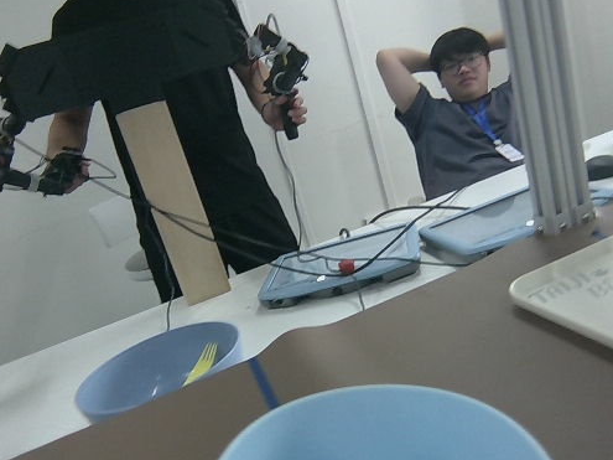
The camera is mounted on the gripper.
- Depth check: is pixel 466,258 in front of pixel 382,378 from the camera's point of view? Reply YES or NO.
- NO
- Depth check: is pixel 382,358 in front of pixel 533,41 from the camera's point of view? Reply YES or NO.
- YES
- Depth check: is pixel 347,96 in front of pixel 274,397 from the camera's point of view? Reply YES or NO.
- NO
